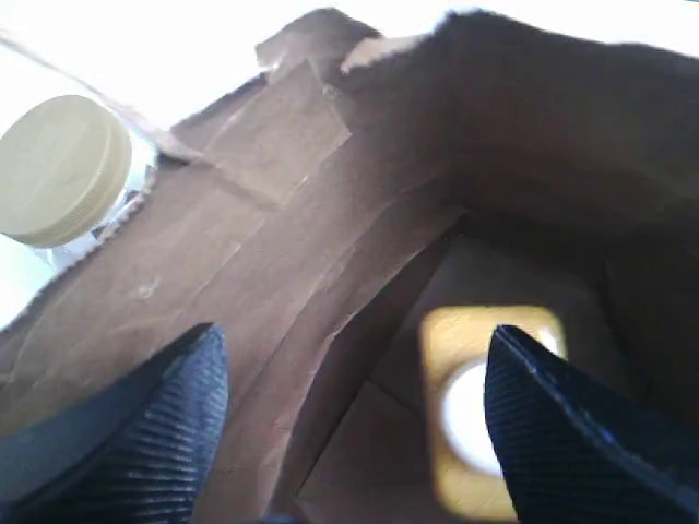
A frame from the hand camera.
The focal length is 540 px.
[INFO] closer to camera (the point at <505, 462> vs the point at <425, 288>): The point at <505, 462>.
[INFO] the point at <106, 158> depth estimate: 29.8cm.
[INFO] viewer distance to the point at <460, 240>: 36.3cm.
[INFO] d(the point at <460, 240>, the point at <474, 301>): 4.3cm.
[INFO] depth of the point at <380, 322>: 31.6cm.
